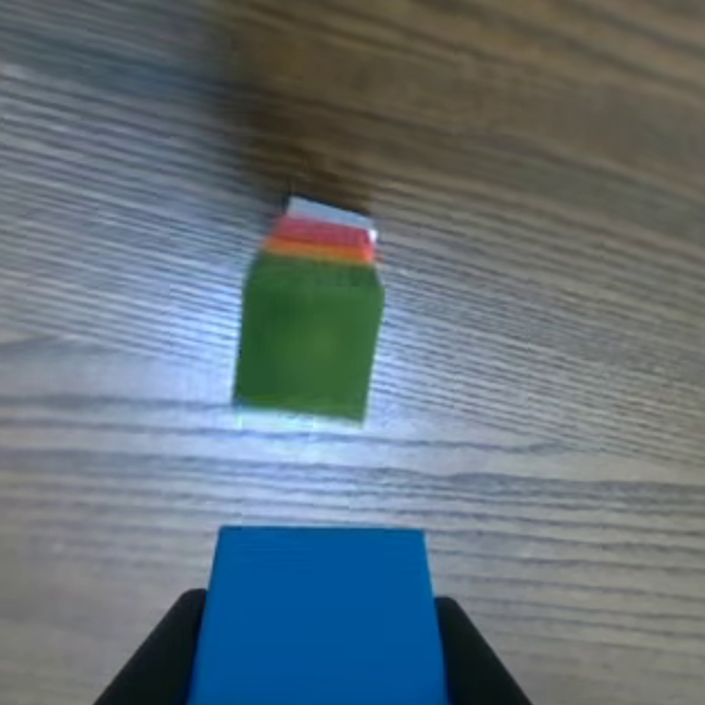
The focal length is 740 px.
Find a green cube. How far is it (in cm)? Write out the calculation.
Location: (307, 345)
Endpoints: (241, 329), (375, 344)
Span in the image = √((375 - 241)² + (344 - 329)²) = 135 px
Actual span ≈ 2.5 cm
Depth = focal length × actual span / span in the image = 740 × 2.5 / 135 = 13.7 cm
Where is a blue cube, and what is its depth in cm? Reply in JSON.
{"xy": [318, 638], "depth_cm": 7.6}
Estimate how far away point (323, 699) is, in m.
0.070
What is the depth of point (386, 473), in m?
0.263
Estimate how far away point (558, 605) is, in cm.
28.4
